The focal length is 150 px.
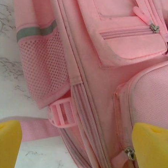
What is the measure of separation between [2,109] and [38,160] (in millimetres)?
85

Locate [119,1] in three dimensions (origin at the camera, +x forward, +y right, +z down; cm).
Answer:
(18.0, 4.3, -10.0)

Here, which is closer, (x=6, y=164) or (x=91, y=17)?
(x=6, y=164)

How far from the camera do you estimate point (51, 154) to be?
206mm

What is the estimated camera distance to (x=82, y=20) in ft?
0.474

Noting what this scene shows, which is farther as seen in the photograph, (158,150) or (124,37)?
(124,37)

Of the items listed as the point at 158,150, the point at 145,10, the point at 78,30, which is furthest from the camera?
the point at 145,10

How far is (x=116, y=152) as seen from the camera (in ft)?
0.474

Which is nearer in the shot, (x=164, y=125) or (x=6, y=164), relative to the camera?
(x=6, y=164)

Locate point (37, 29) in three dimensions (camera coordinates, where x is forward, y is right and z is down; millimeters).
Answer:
(148, -47, -56)

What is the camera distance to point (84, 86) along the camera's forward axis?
0.132 metres

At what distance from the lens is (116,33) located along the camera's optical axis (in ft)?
0.519

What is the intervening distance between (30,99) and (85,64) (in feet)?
0.339

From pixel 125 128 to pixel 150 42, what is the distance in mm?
107

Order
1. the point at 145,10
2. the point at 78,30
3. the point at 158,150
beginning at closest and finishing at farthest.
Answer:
1. the point at 158,150
2. the point at 78,30
3. the point at 145,10

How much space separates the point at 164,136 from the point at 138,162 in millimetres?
26

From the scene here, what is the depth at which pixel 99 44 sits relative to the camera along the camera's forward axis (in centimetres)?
14.4

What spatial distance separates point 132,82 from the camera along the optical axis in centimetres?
15.4

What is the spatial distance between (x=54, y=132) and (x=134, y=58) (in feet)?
0.482

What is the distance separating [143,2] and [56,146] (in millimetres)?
231

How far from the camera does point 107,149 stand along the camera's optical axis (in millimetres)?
137

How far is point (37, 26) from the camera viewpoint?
14.8 cm

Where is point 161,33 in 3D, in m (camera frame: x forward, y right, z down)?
(0.198, 0.102, -0.067)
